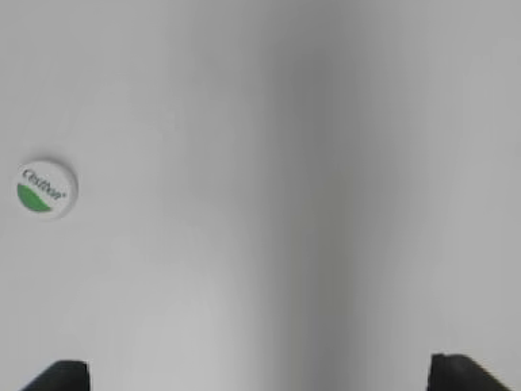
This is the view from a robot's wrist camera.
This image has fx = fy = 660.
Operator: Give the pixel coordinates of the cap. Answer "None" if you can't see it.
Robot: (45, 190)
